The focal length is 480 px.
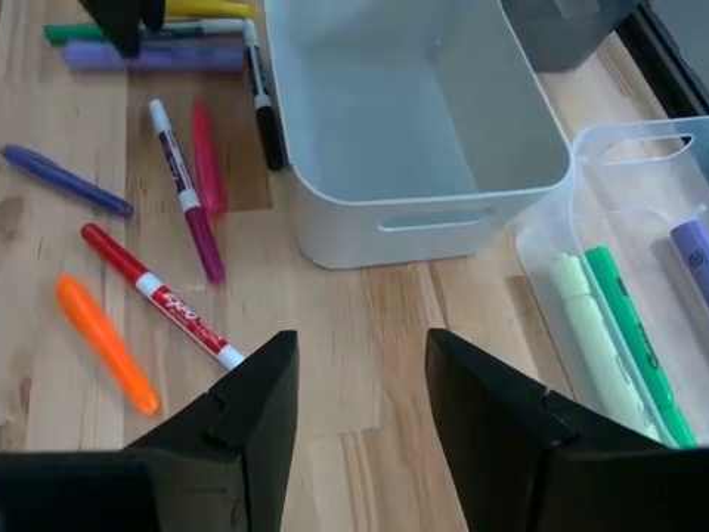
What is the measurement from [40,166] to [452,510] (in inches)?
11.55

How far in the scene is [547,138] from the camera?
0.858 ft

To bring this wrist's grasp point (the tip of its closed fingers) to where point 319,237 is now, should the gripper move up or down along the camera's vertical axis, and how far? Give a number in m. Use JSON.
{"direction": "up", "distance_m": 0.034}

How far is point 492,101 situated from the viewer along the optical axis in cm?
30.7

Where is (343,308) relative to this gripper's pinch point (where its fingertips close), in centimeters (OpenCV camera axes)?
(-1.0, 0.5, 16.1)

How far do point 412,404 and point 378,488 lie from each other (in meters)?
0.04

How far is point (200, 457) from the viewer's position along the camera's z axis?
0.06m

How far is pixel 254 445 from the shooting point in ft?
0.21

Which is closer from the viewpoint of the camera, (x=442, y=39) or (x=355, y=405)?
(x=355, y=405)

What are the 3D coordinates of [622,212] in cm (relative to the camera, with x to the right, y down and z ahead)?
(18.1, -3.7, 33.6)

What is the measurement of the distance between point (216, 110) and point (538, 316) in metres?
0.24

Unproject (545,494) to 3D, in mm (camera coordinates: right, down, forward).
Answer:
(24, 28, 61)

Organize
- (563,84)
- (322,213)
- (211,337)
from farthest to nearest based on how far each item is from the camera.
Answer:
(563,84), (211,337), (322,213)

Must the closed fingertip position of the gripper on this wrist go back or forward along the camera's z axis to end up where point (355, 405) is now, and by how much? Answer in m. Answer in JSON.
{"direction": "forward", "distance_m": 0.139}

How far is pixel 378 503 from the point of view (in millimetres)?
230

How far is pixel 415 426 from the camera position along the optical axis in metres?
0.25

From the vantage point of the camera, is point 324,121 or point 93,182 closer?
point 93,182

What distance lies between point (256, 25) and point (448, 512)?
13.55 inches

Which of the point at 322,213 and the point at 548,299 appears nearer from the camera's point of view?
the point at 322,213

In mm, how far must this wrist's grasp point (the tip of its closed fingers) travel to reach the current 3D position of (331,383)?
149

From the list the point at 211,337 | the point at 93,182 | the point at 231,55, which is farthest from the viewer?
the point at 231,55

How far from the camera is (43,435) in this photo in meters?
0.21

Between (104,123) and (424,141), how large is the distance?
21.1 cm

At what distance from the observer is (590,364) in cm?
27.1

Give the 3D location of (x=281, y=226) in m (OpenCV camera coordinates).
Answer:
(-0.044, -0.024, 0.286)

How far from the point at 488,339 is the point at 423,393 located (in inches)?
2.04

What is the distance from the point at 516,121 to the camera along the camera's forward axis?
0.947ft
